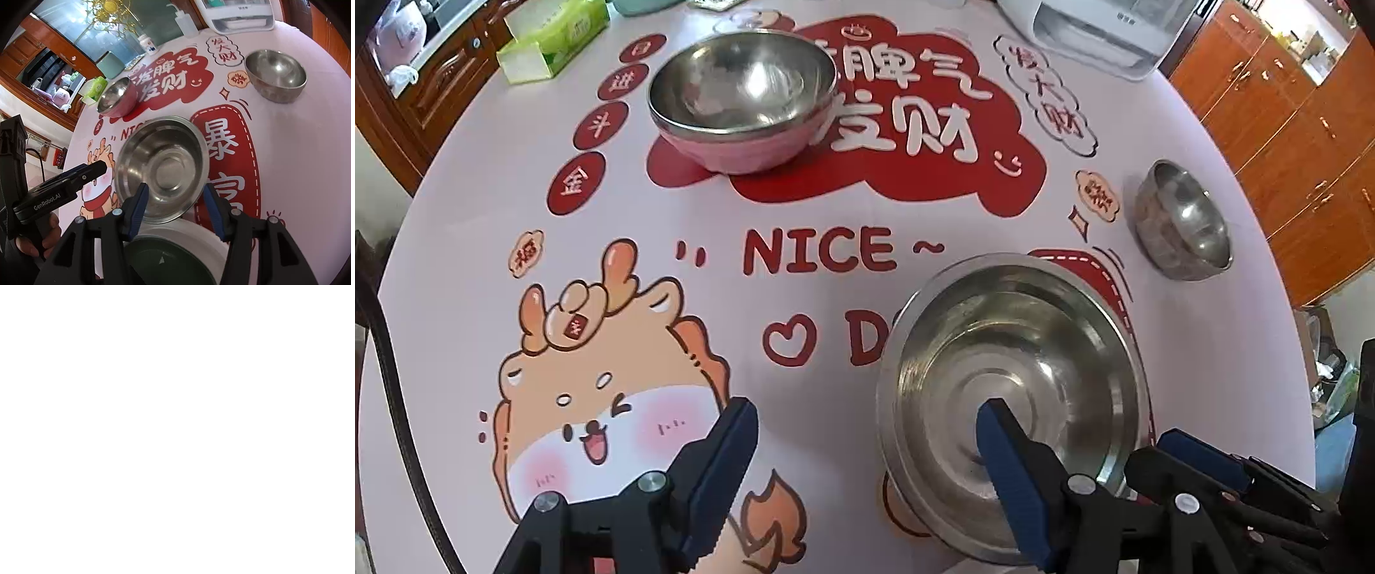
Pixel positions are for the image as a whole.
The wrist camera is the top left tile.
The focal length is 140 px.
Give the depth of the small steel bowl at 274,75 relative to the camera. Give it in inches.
Depth: 6.2 inches.

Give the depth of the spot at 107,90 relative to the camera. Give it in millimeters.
331 millimeters, roughly.

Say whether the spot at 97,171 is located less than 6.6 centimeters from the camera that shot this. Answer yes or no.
no

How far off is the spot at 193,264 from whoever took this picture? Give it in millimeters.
Estimated at 120 millimeters.

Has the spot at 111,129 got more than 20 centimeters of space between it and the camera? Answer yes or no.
yes

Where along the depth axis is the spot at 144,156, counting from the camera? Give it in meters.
0.224 meters.

